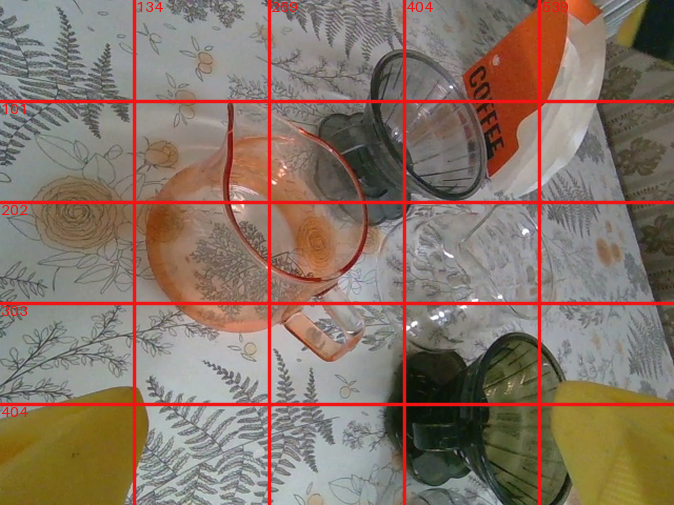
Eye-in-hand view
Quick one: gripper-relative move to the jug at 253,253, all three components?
Looks like 0.037 metres left, 0.001 metres up and 0.077 metres forward.
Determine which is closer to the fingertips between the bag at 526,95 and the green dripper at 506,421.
That would be the green dripper.
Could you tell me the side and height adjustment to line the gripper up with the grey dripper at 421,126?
Roughly 0.059 metres right and 0.023 metres up.
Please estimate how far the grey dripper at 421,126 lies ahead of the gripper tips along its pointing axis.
0.251 metres from the fingertips.
